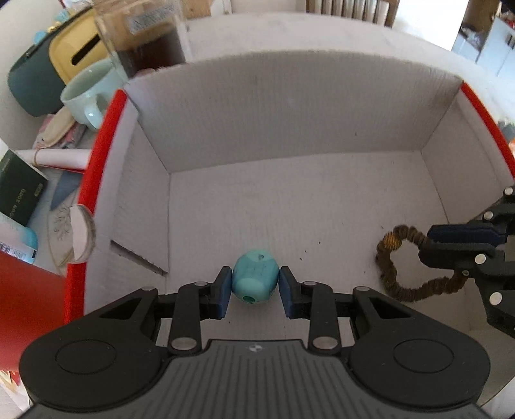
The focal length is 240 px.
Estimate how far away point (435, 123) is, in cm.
18.0
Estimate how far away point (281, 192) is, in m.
0.21
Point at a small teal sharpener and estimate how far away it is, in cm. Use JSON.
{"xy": [254, 280], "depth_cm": 13.4}
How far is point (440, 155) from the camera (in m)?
0.18
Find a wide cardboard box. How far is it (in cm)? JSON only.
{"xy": [289, 106], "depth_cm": 17.2}
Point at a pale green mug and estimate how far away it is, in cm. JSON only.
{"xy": [86, 97], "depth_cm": 19.6}
